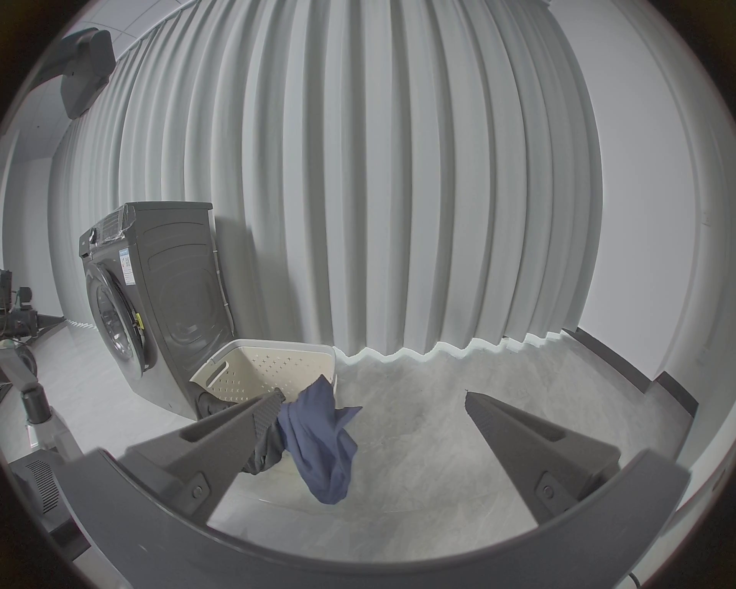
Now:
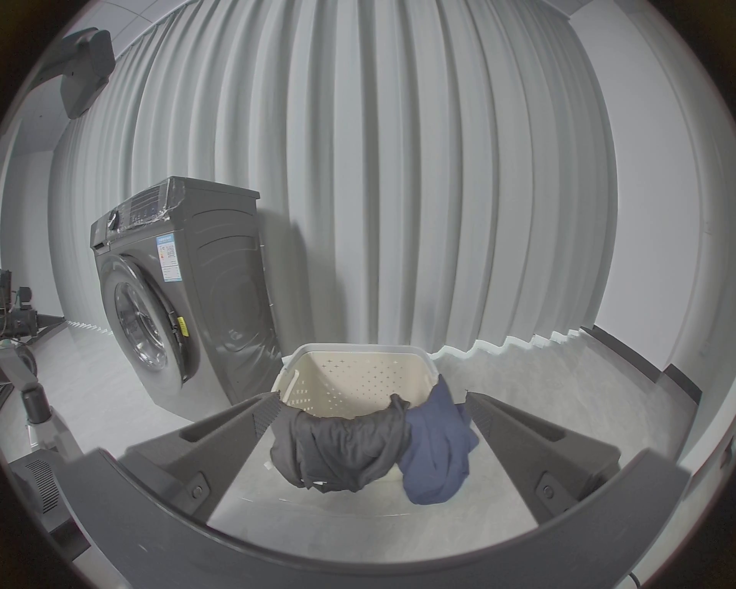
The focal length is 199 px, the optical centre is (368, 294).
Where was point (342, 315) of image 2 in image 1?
[297, 314]
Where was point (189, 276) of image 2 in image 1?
[141, 281]
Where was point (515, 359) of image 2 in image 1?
[477, 364]
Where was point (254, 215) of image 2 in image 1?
[205, 224]
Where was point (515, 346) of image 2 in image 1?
[482, 349]
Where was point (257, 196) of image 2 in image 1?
[209, 207]
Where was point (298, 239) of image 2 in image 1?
[252, 243]
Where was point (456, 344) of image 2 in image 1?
[413, 346]
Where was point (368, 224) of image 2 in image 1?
[311, 227]
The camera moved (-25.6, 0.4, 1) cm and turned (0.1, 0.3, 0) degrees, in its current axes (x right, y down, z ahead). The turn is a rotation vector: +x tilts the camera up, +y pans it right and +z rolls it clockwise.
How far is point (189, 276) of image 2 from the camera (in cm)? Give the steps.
Match in image 1: (141, 281)
Lens distortion: too large to triangulate
Estimated depth ≈ 37.2 cm
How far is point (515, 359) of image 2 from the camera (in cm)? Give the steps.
Match in image 1: (477, 364)
Lens distortion: too large to triangulate
Estimated depth ≈ 96.0 cm
